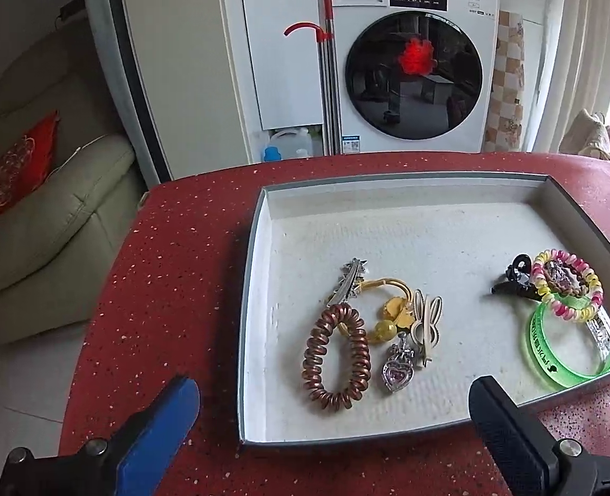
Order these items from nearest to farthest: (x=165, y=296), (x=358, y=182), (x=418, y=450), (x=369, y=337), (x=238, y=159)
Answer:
(x=418, y=450)
(x=369, y=337)
(x=165, y=296)
(x=358, y=182)
(x=238, y=159)

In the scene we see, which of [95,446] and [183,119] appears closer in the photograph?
[95,446]

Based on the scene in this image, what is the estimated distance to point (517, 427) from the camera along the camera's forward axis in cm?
6.5

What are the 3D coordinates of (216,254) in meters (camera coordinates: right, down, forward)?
(-0.078, 0.005, 0.280)

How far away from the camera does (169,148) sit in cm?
87.6

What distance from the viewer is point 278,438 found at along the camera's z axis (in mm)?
155

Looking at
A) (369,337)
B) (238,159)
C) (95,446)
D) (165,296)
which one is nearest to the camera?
(95,446)

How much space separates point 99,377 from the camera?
199mm

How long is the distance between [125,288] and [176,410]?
8.46 inches

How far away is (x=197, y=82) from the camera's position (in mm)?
748

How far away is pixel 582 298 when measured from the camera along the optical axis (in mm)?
166

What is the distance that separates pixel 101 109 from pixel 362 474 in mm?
1272

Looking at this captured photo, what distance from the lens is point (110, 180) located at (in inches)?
29.10

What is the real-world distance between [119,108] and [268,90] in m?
0.516

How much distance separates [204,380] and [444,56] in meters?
1.173

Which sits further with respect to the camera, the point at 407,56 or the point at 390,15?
the point at 407,56

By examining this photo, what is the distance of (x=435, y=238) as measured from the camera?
25.4 centimetres

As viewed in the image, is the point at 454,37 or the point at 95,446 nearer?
the point at 95,446

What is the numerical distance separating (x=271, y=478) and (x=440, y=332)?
0.135 metres

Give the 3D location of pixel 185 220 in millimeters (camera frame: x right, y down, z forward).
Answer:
(-127, -32, 329)

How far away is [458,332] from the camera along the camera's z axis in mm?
187

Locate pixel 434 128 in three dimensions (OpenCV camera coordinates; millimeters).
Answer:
(473, -464, 1103)

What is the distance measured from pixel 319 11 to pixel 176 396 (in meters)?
0.960
